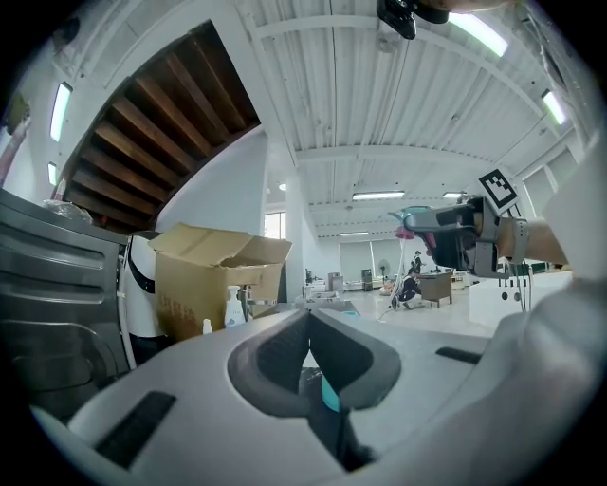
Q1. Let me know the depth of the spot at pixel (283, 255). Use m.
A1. roughly 1.03 m

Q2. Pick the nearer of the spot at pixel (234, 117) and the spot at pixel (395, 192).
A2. the spot at pixel (234, 117)

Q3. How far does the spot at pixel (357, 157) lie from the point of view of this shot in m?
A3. roughly 1.88 m

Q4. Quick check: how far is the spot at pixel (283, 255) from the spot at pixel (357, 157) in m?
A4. roughly 1.85 m

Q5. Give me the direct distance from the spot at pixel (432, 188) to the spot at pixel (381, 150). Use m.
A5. roughly 2.17 m

